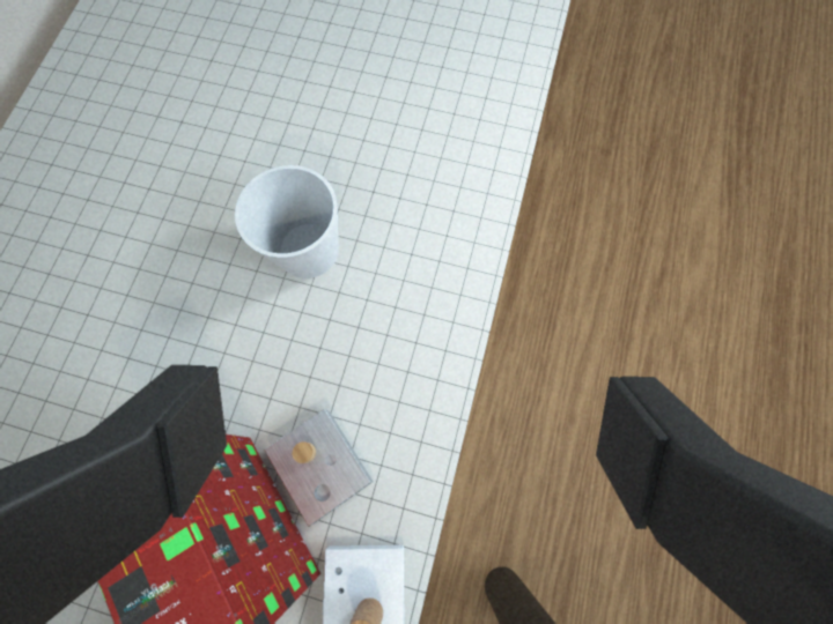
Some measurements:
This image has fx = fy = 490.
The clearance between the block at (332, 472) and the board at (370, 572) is 0.02 m.
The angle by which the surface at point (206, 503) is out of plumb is 0 deg.
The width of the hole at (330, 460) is 0.01 m.
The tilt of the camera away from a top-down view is 17 deg.
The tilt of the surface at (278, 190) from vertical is 9 deg.
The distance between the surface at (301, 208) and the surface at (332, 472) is 0.25 m.
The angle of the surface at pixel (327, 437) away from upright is 90 deg.
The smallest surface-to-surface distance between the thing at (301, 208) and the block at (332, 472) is 0.13 m.
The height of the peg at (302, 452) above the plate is 0.01 m.
